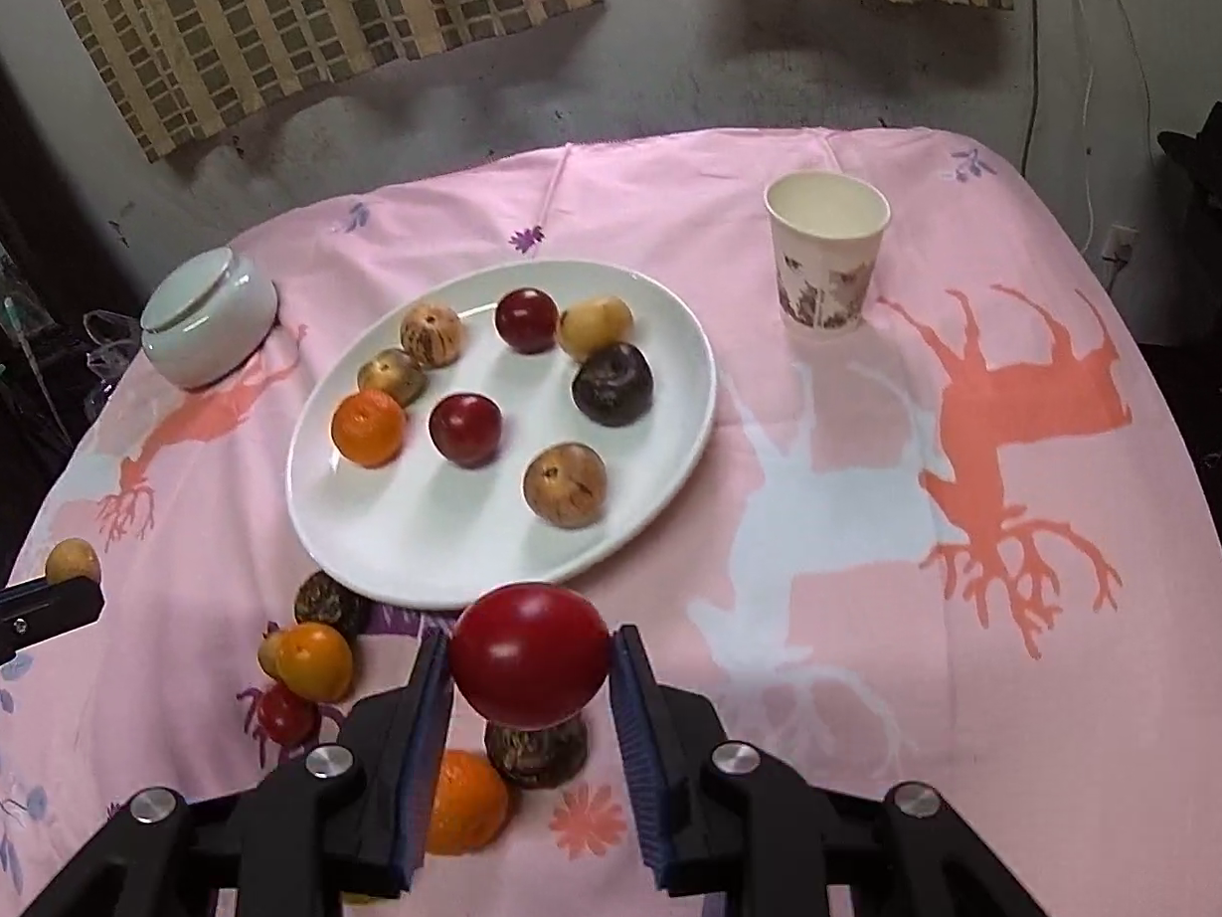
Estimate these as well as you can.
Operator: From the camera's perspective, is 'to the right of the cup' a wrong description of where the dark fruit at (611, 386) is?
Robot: yes
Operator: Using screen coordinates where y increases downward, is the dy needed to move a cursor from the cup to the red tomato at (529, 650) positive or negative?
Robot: positive
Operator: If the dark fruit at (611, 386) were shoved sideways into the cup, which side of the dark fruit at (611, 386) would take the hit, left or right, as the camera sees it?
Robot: right
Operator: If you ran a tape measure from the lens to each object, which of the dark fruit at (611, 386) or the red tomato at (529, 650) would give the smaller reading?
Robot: the red tomato
